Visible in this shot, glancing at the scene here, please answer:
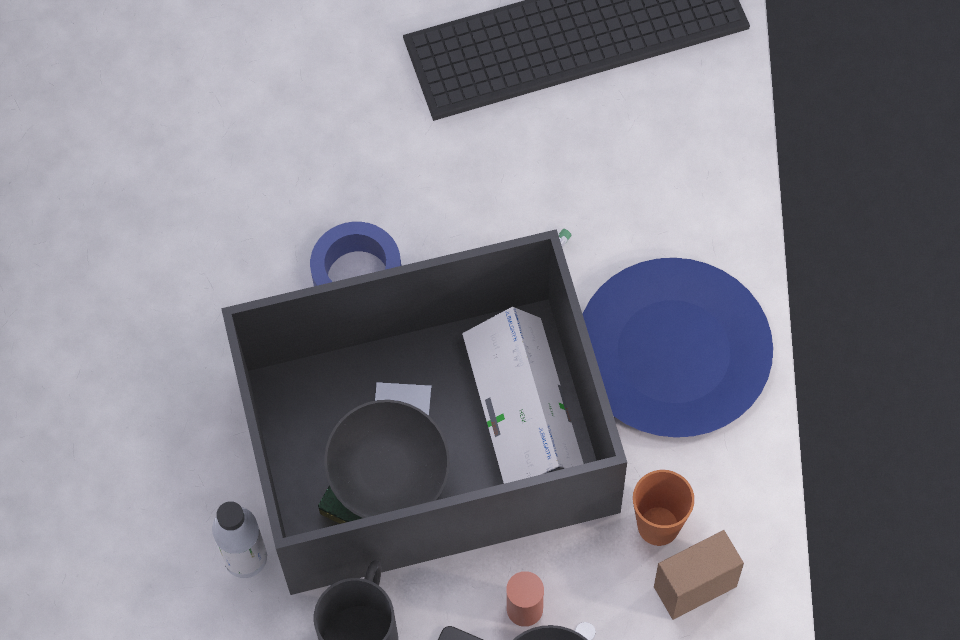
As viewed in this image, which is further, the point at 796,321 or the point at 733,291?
the point at 796,321

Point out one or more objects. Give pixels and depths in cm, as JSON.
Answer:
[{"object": "bottle", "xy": [239, 540], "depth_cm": 242.5}, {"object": "cylinder", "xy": [525, 598], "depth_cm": 243.6}]

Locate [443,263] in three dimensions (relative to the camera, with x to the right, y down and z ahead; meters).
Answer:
(-0.042, -0.066, 2.506)

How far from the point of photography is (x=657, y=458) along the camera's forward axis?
2583mm

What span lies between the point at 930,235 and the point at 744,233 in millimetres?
771

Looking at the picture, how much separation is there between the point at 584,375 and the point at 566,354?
0.12m

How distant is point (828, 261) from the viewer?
3.36m

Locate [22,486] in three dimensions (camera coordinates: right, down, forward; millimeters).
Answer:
(-547, 199, 2581)

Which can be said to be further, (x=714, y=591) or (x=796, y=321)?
(x=796, y=321)

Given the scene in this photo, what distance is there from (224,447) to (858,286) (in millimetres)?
1183

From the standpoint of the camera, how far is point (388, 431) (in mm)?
2552

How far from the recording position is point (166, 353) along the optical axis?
265.0 centimetres

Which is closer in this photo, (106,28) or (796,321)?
(106,28)

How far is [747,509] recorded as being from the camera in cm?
255.5

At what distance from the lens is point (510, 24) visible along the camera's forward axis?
2.82 metres

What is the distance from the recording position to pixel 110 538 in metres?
2.55

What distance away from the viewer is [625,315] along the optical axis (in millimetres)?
2655

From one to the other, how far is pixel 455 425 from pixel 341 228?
285 millimetres
